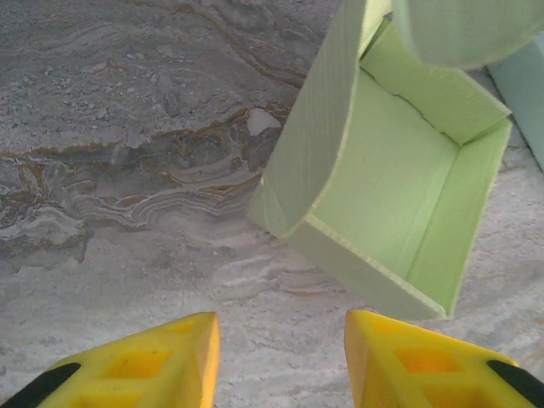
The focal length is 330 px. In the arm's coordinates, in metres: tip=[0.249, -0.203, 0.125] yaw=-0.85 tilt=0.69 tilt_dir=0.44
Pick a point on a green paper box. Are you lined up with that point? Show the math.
Green paper box: at (382, 169)
Going straight down, the gripper lands at: (239, 301)
Offset right in the image ≈ 0.096 m
Offset up in the image ≈ 0.087 m
Image right, in the arm's axes = (cos(yaw), sin(yaw)) = (cos(-0.85), sin(-0.85)) = (0.660, -0.751)
Image up, in the arm's axes = (-sin(yaw), cos(yaw)) = (0.751, 0.660)
Move = offset right × image right + offset up × image up = 0.096 × (0.660, -0.751) + 0.087 × (0.751, 0.660) = (0.129, -0.015) m
Goal = tip + move = (0.249, -0.203) + (0.129, -0.015) = (0.378, -0.218) m
Length of the move = √(0.129² + (-0.015)²) = 0.130 m
Lined up (within 0.02 m)? 0.130 ≥ 0.02, so no
